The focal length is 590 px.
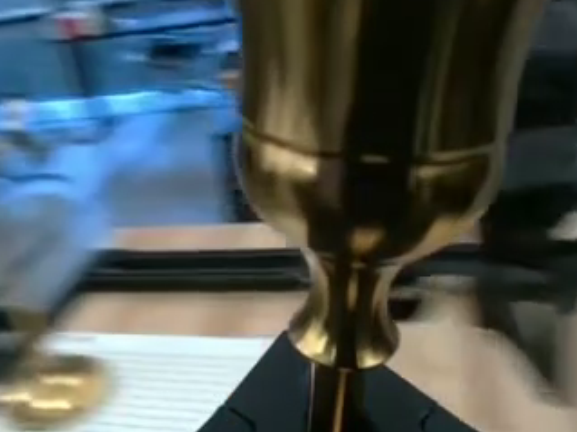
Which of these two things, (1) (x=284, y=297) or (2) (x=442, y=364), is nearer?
(2) (x=442, y=364)

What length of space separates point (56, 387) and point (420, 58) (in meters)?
0.39

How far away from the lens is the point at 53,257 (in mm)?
3031

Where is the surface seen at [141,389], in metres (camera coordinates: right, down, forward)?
(-0.101, 0.119, 0.389)

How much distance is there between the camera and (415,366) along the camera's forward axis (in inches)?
23.93

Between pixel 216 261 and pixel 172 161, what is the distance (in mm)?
3634

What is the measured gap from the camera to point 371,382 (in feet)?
0.27

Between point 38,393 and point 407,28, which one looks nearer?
point 407,28

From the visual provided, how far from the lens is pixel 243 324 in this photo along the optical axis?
27.89 inches

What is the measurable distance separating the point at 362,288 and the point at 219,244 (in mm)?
845

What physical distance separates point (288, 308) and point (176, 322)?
0.468 feet

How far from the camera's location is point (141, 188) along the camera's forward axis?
387.6cm

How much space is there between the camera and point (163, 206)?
3.54 meters

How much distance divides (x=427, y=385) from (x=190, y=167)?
148.83 inches

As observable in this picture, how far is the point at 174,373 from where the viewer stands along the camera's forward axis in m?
0.40

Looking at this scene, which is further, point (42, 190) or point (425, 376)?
point (42, 190)

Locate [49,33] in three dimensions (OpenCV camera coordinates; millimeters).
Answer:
(-1900, -1445, 4670)

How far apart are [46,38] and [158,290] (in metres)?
4.52

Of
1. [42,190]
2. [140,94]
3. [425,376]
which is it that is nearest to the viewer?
[425,376]

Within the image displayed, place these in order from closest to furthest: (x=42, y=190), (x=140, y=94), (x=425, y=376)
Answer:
(x=425, y=376), (x=42, y=190), (x=140, y=94)

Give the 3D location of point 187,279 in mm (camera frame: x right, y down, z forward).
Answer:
(-141, 88, 802)

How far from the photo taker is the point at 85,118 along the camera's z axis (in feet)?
16.18

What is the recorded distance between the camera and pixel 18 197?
3.99 m
